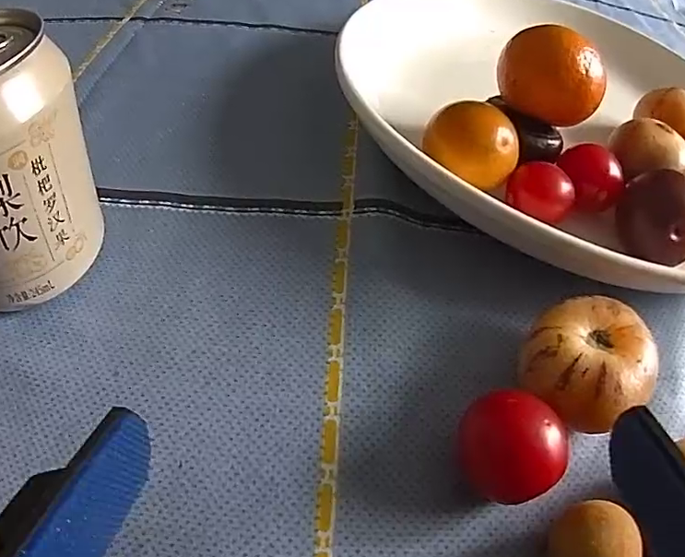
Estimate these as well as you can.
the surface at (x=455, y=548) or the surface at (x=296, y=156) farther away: the surface at (x=296, y=156)
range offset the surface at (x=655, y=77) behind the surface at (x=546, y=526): 168 mm
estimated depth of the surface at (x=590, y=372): 150 mm
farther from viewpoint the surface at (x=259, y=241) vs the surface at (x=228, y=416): the surface at (x=259, y=241)
